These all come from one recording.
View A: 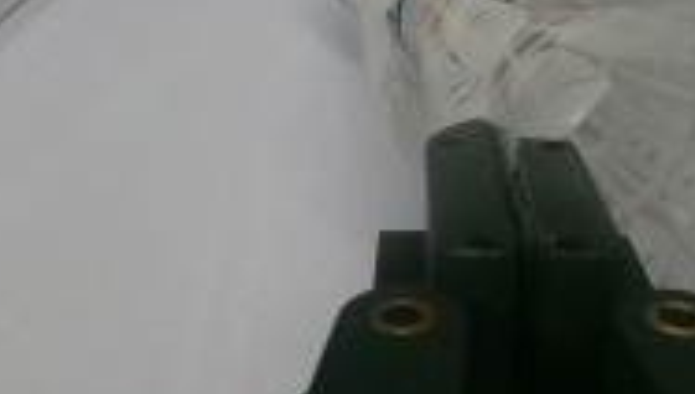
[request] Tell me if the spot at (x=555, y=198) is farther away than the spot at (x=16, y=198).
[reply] No.
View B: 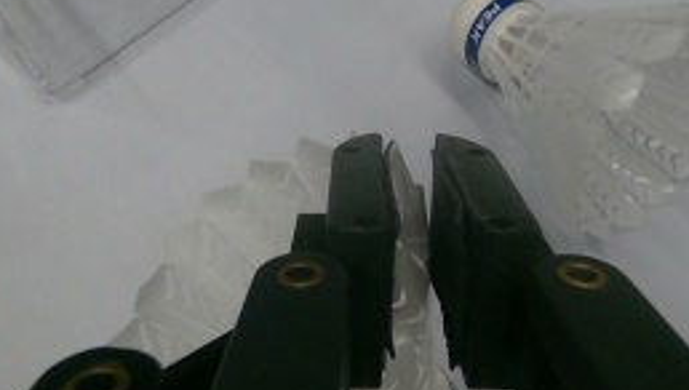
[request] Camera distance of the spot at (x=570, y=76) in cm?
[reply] 13
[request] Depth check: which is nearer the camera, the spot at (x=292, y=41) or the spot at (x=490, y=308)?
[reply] spot at (x=490, y=308)
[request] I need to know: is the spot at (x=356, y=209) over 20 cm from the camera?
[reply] No.
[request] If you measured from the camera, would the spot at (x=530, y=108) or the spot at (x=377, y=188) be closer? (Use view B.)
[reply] spot at (x=377, y=188)
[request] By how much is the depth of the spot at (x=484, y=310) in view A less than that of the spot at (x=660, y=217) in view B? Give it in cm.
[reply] 8
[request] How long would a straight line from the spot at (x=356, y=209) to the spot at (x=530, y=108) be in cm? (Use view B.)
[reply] 8
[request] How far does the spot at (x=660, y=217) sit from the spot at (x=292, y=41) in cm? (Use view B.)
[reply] 13
